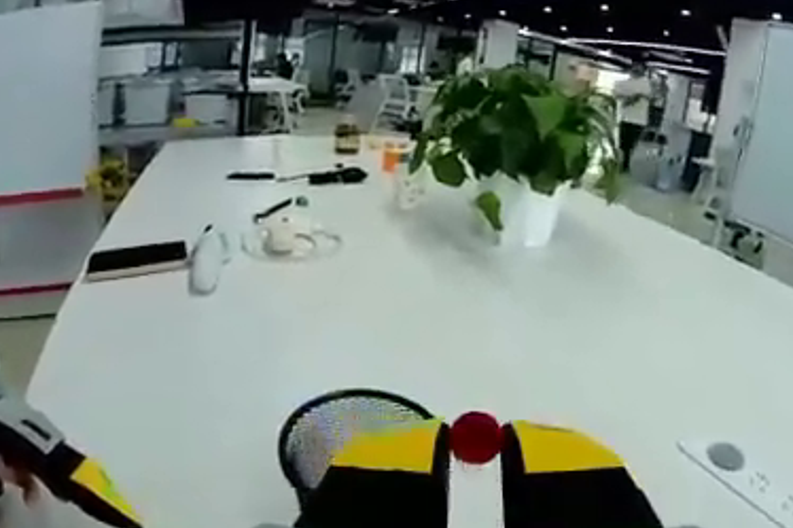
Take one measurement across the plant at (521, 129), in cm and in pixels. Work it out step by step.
Physical size ≈ 31.4 cm
Edge pixels: (429, 121), (613, 138)
Size in pixels = √((613 - 429)² + (138 - 121)²) = 185 px
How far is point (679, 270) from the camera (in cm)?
78.8
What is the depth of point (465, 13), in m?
5.10
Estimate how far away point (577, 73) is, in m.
5.18
